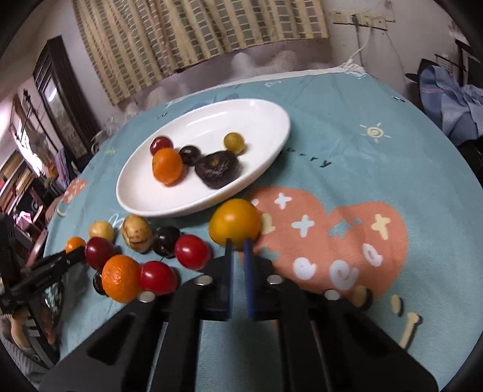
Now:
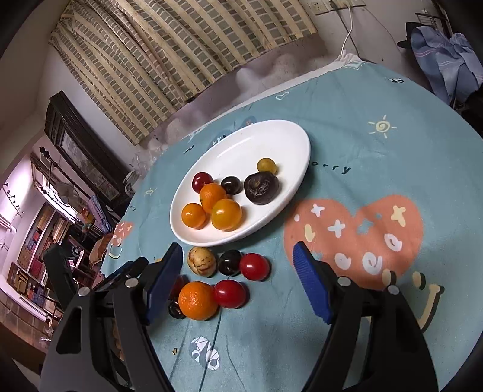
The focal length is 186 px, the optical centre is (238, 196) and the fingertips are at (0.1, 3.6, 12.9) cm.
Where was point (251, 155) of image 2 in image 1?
[222, 130]
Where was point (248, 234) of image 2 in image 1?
[193, 211]
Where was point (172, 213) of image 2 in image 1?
[121, 175]
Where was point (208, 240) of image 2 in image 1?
[148, 209]
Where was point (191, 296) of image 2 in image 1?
[113, 272]
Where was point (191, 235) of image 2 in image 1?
[132, 201]
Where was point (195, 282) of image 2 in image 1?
[123, 257]
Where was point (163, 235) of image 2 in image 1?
[108, 198]
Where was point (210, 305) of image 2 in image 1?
[134, 287]
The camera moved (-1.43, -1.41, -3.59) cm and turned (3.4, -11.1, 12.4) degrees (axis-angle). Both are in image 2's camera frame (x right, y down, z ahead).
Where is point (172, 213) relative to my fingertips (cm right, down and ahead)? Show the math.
In image 1: (121, 175)
Lens distortion: too large to triangulate
Depth by eye ≈ 30.9 cm
Right of the camera ≈ -11.6 cm
Down from the camera ≈ 2.9 cm
Offset = (right, down, depth) − fingertips = (-11.6, 2.9, 30.9) − (0.1, 3.6, 12.9) = (-11.7, -0.7, 18.0) cm
Is that point where the fingertips would close? no
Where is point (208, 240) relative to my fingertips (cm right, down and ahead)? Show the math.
In image 1: (148, 209)
Lens distortion: too large to triangulate
Depth by eye ≈ 24.2 cm
Right of the camera ≈ -4.1 cm
Down from the camera ≈ 5.9 cm
Offset = (right, down, depth) − fingertips = (-4.1, 5.9, 24.2) − (0.1, 3.6, 12.9) = (-4.2, 2.3, 11.3) cm
Is that point where the fingertips would close? no
